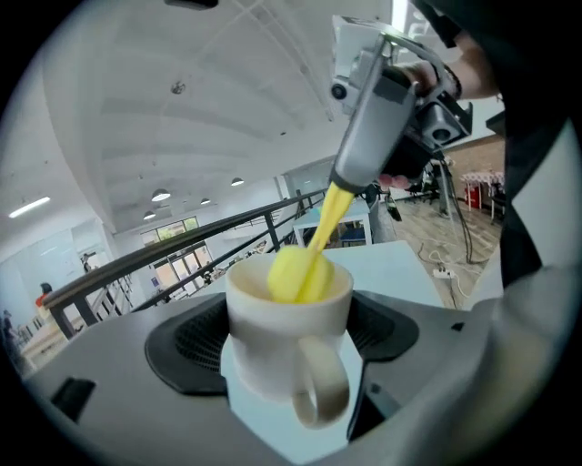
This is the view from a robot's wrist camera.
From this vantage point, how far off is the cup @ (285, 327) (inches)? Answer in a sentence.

The cup @ (285, 327) has a depth from the camera of 1.9 inches.

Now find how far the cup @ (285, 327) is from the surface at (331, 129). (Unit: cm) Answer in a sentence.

The distance from the surface at (331, 129) to the cup @ (285, 327) is 562.8 centimeters.

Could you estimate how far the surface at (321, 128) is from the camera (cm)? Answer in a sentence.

In camera coordinates, the surface at (321, 128) has a depth of 424.1 centimeters.

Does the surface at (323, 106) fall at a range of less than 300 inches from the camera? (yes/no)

Yes.

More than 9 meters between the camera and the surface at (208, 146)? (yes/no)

No.

